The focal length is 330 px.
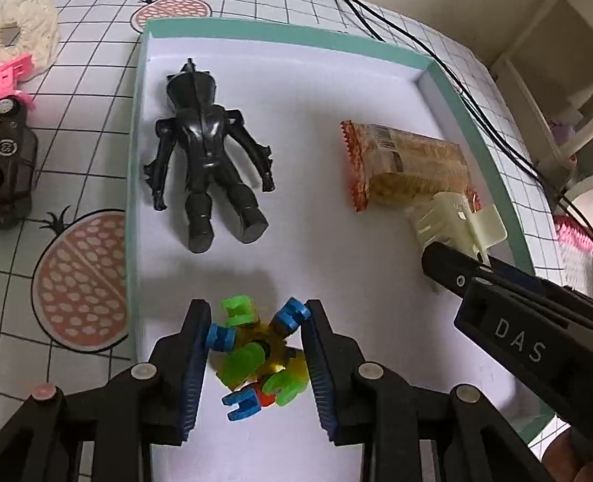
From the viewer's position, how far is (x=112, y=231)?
138 millimetres

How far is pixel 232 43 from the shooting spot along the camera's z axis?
19.0 cm

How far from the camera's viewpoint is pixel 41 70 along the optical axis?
151 millimetres

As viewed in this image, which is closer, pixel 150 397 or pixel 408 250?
pixel 150 397

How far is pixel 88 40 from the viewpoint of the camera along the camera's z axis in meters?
0.173

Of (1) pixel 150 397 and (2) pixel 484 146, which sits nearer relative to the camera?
(1) pixel 150 397

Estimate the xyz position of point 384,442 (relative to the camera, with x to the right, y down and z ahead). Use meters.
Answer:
(0.019, 0.041, 0.058)

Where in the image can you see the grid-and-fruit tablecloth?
(81,281)

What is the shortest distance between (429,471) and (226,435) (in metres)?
0.113

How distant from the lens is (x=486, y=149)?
0.208 meters

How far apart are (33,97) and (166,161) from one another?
11.9 cm

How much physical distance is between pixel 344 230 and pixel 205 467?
0.437ft

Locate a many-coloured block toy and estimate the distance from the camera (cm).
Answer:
[258, 356], 10.3 cm

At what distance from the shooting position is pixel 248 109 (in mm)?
184

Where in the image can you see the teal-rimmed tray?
(133,156)

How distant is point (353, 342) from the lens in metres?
0.096

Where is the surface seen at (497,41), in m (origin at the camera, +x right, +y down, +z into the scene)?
(0.330, -0.301, 0.383)

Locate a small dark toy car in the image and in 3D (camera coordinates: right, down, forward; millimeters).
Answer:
(8, 165), at (-125, -33, 103)

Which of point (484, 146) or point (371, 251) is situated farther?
point (484, 146)

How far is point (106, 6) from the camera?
0.631 ft

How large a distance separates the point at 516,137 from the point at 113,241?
0.387 m
